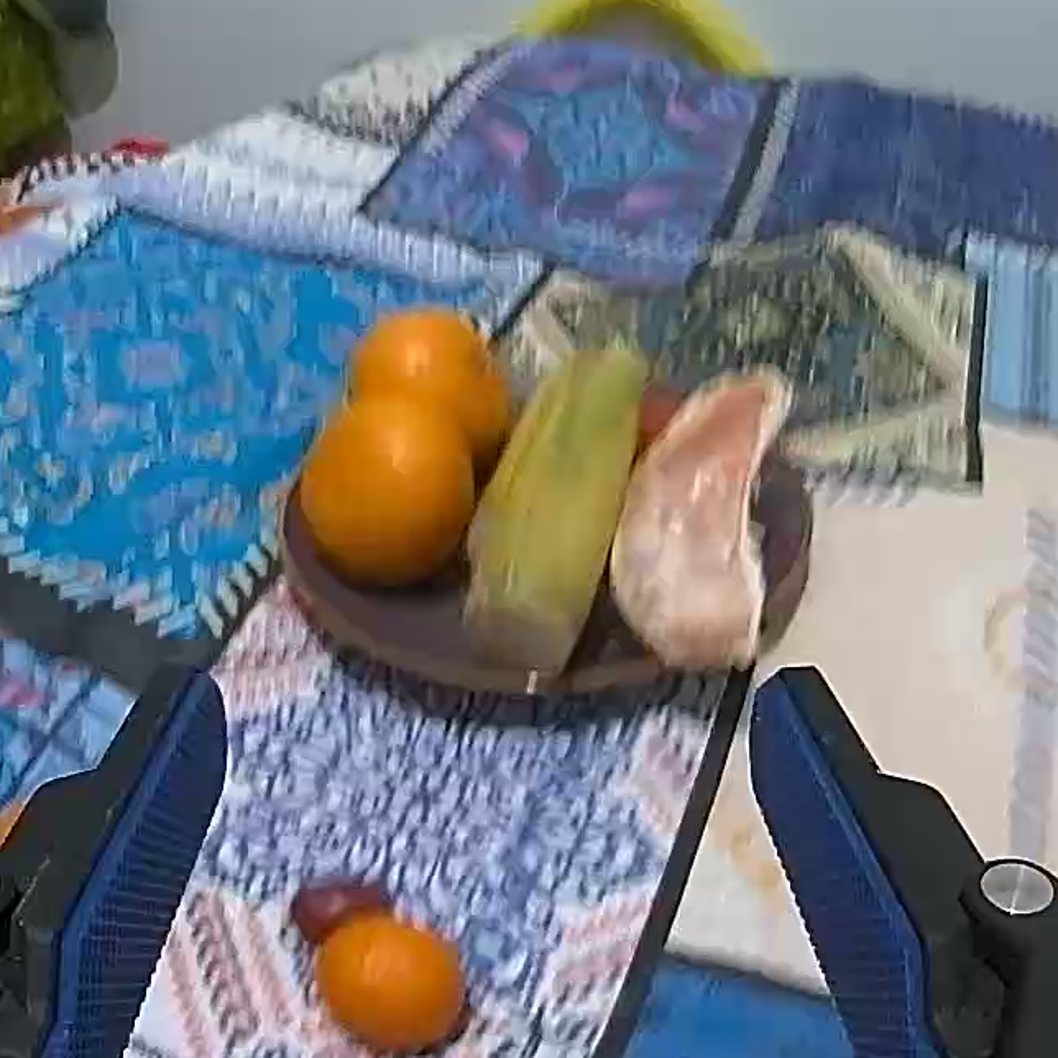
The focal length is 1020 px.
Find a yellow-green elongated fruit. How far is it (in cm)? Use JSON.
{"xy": [559, 495], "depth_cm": 30.1}
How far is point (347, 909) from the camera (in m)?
0.247
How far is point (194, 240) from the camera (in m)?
0.572
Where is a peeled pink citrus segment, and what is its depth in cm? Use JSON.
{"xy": [699, 528], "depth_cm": 30.4}
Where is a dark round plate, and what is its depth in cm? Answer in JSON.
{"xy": [413, 643], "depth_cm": 32.0}
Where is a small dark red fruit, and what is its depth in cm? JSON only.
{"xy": [334, 909], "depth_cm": 24.8}
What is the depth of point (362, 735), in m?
0.311
